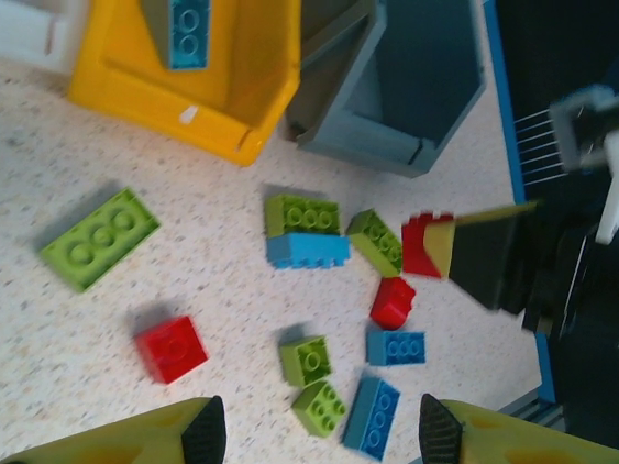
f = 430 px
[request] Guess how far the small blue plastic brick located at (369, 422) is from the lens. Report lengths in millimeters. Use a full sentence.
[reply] The range from the camera to the small blue plastic brick located at (369, 422) is 364 mm.
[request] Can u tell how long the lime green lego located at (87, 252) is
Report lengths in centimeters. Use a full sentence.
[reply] Measured end to end, the lime green lego located at (87, 252) is approximately 6.3 cm.
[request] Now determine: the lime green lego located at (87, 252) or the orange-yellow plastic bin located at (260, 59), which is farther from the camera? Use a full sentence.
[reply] Of the two, the lime green lego located at (87, 252) and the orange-yellow plastic bin located at (260, 59), the farther is the orange-yellow plastic bin.
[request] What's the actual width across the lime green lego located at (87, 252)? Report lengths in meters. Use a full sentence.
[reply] The lime green lego located at (87, 252) is approximately 0.030 m in width.
